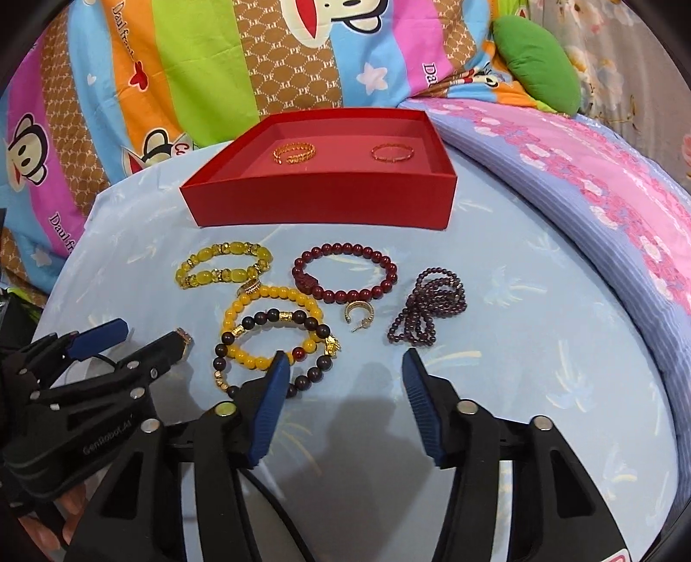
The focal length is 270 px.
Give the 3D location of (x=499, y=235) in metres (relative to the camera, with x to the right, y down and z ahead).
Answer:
(0.131, -0.047, 0.199)

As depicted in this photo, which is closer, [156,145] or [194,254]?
[194,254]

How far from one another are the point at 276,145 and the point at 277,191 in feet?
0.745

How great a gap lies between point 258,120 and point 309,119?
0.304 ft

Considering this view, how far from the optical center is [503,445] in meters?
0.060

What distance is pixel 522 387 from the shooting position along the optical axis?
0.393 feet

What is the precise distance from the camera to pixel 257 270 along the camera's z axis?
188 mm

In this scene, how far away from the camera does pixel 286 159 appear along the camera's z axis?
0.308 m

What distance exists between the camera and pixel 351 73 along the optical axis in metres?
0.333

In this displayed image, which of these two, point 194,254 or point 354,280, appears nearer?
point 354,280

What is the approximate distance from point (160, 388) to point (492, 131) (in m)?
0.457

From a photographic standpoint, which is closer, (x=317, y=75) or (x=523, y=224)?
(x=523, y=224)

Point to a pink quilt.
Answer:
(605, 195)

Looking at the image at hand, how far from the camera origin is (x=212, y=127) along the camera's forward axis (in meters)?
0.355

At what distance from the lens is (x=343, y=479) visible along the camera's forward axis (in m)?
0.103

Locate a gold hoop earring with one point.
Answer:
[359, 311]

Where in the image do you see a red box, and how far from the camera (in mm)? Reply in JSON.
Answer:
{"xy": [320, 203], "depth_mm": 204}

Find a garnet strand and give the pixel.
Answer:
(428, 307)

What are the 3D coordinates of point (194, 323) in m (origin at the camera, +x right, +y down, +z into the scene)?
(-0.108, 0.023, 0.167)

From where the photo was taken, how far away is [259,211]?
0.712 feet

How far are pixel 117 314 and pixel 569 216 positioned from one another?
0.425 m
